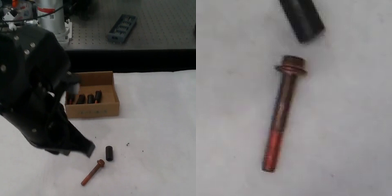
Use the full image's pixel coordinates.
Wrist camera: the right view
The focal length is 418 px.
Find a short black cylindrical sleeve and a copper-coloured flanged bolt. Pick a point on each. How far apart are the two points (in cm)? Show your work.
Short black cylindrical sleeve: pixel (301, 12), depth ~ 26.4 cm
Copper-coloured flanged bolt: pixel (283, 113), depth ~ 27.3 cm
Difference across the image ~ 6.4 cm
Depth difference = 27.3 - 26.4 = 0.9 cm
Distance = sqrt(difference across the image**2 + depth difference**2) = sqrt(6.4**2 + 0.9**2) = 6.5 cm
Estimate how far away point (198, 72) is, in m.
0.278
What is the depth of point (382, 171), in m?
0.287
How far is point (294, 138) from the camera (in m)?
0.282
